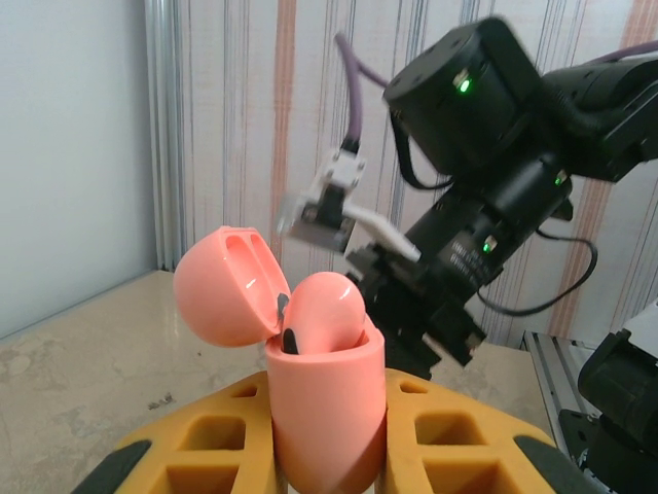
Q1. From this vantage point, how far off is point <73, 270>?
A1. around 739 millimetres

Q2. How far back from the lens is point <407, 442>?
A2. around 64 millimetres

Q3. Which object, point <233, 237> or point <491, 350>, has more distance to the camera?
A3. point <491, 350>

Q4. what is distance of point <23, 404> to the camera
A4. around 439 millimetres

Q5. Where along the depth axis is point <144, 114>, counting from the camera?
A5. around 830 millimetres

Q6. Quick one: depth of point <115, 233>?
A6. around 816 millimetres

